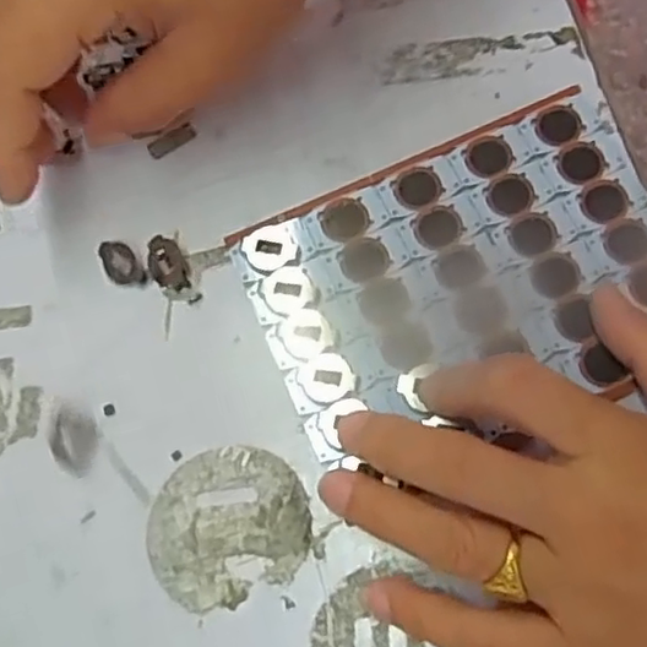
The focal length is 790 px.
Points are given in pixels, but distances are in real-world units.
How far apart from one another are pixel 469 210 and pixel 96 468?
163 millimetres

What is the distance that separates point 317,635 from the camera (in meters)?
0.258

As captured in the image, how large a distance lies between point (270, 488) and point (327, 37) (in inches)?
7.23

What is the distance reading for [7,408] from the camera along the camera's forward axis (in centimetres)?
30.0

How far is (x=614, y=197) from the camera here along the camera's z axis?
286 millimetres

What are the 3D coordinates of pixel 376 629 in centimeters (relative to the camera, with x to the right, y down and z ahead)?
(1.8, 9.9, 25.6)

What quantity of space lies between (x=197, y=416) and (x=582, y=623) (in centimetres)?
14.7

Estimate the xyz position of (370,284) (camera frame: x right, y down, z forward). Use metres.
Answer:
(0.019, -0.014, 0.291)

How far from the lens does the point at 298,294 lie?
0.289 meters

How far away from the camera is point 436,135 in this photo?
12.07 inches

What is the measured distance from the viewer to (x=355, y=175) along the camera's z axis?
0.305 m

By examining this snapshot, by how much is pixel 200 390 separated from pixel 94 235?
0.074 metres

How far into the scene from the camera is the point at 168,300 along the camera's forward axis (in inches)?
11.92

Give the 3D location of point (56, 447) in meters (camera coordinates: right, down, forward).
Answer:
(-0.086, 0.041, 0.275)

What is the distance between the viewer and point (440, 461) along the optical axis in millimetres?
232

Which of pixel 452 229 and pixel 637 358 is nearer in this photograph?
pixel 637 358

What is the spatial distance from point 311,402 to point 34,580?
0.357 ft

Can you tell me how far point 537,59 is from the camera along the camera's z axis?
0.314m

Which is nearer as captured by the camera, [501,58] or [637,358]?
[637,358]

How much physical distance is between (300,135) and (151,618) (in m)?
0.183
